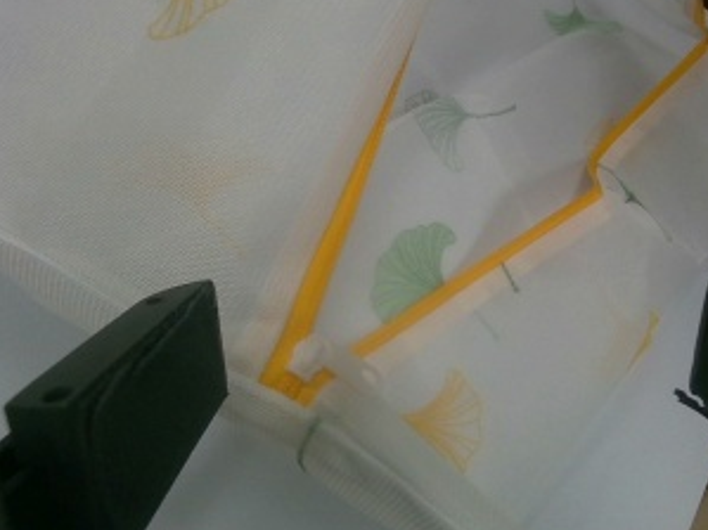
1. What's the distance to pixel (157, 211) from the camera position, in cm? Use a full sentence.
From the viewpoint of this photo, pixel (157, 211) is 18.4 centimeters away.
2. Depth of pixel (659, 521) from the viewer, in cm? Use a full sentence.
In camera coordinates, pixel (659, 521) has a depth of 21.2 centimeters.
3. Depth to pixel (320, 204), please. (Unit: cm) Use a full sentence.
The depth of pixel (320, 204) is 20.5 centimeters.
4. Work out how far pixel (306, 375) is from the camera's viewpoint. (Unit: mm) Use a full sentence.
Relative to the camera, pixel (306, 375) sits at a depth of 180 millimeters.
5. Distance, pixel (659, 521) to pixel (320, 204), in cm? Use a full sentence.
The straight-line distance between pixel (659, 521) and pixel (320, 204) is 20.2 centimeters.
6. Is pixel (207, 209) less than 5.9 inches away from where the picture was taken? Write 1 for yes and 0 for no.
0
